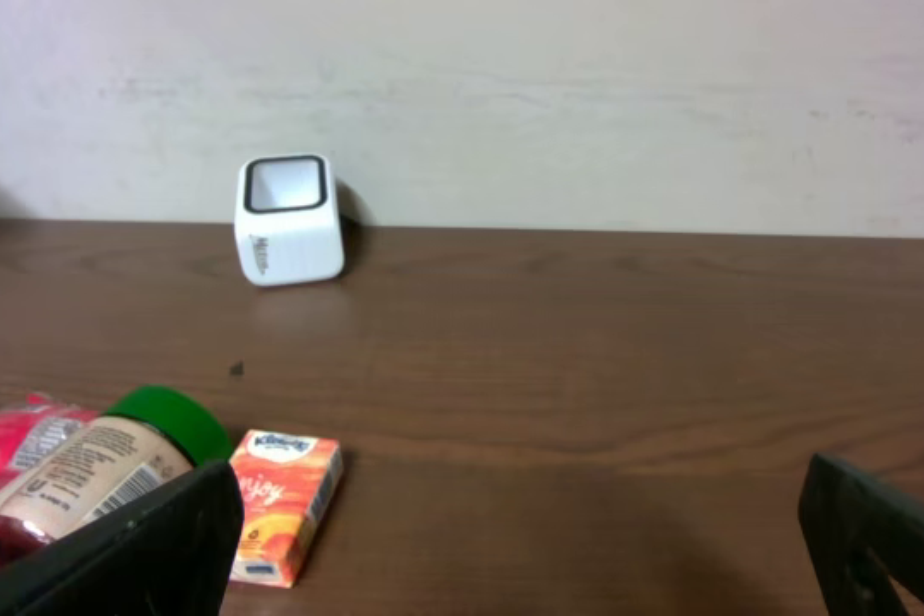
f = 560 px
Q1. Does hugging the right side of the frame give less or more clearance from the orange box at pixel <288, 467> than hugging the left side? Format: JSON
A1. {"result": "more"}

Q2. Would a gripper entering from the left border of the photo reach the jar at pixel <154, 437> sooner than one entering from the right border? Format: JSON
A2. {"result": "yes"}

